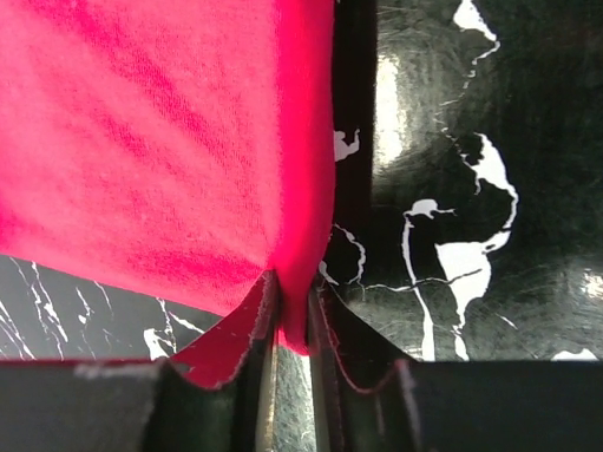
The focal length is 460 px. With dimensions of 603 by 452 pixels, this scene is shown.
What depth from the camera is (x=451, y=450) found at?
35mm

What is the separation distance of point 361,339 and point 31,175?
0.17 meters

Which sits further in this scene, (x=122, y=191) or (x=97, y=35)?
(x=122, y=191)

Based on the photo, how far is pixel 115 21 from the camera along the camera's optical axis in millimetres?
142

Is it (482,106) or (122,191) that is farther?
(122,191)

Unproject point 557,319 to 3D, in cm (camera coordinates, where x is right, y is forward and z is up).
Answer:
(6.5, 11.7, -2.4)

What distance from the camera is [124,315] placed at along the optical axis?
225 millimetres

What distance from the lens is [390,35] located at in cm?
10.7

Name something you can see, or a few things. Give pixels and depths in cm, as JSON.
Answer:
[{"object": "crimson t-shirt", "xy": [129, 111], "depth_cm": 15.5}]

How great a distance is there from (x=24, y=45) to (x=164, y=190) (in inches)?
3.01

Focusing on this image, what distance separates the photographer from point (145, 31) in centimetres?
13.8

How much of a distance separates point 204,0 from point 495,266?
0.342 ft

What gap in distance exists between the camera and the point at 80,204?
0.19m

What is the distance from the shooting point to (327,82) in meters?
0.12

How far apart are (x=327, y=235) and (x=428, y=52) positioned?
5.8cm

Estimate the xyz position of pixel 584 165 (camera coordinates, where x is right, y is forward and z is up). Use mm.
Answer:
(61, 99, 13)

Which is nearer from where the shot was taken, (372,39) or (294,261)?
(372,39)

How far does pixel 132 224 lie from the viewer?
0.18 meters
